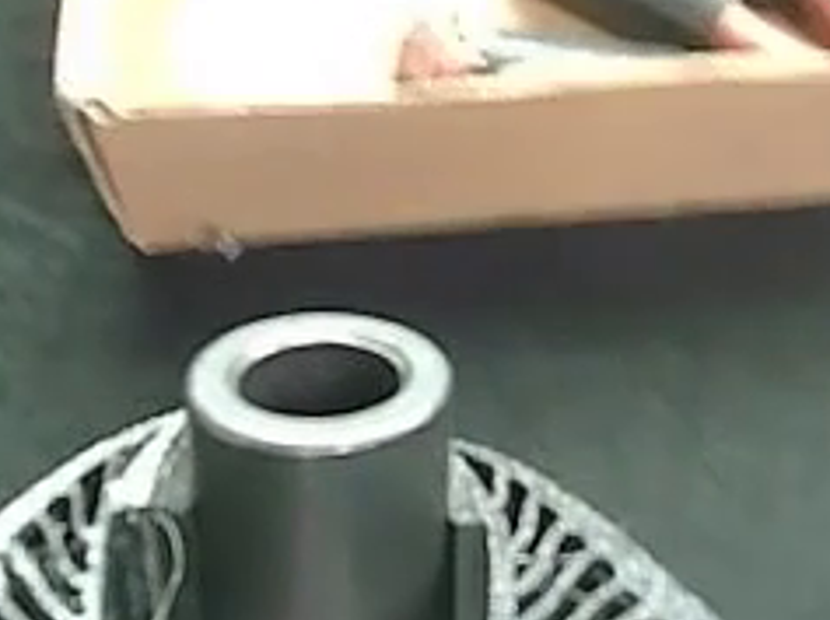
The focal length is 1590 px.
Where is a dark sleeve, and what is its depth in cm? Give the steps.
Position in the image: (320, 593)
Edges: (190, 579), (453, 579)
Apparent span = 453 - 190 = 263 px
Real span ≈ 2.0 cm
Depth = focal length × real span / apparent span = 1590 × 2.0 / 263 = 12.1 cm
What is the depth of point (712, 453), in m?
0.253
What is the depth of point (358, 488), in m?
0.112
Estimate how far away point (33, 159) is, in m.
0.308
